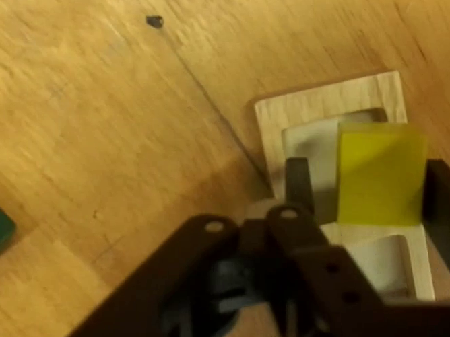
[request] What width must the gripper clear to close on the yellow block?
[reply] 2.8 centimeters
